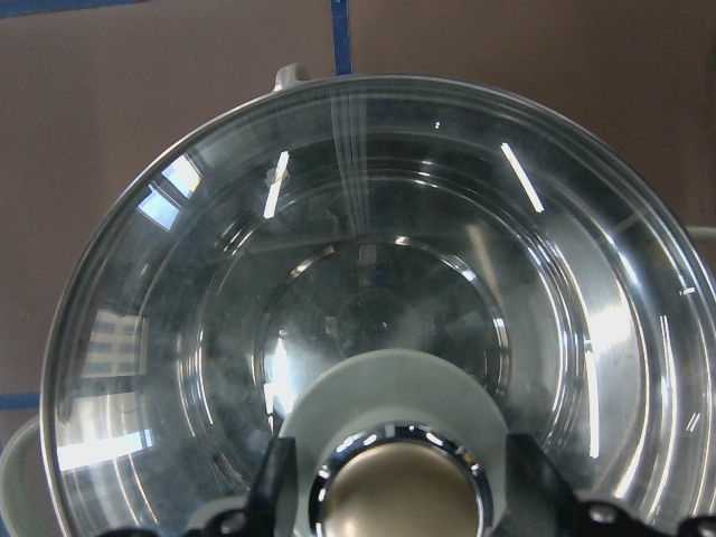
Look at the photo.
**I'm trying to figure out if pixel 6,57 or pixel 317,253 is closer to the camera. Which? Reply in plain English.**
Between pixel 6,57 and pixel 317,253, the one that comes first in depth is pixel 317,253.

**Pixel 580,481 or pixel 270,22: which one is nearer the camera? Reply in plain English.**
Measured from the camera, the closer of pixel 580,481 and pixel 270,22 is pixel 580,481.

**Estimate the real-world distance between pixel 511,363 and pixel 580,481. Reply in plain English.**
Taking depth into account, pixel 511,363 and pixel 580,481 are 66 millimetres apart.

